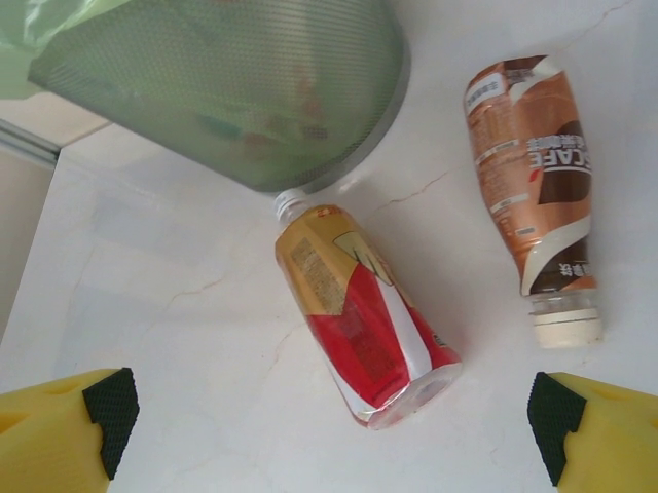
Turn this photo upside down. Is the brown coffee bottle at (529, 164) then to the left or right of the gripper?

left

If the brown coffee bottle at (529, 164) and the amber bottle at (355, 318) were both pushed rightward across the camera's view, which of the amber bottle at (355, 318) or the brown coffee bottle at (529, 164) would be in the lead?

the brown coffee bottle

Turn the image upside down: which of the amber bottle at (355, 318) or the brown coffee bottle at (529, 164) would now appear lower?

the brown coffee bottle

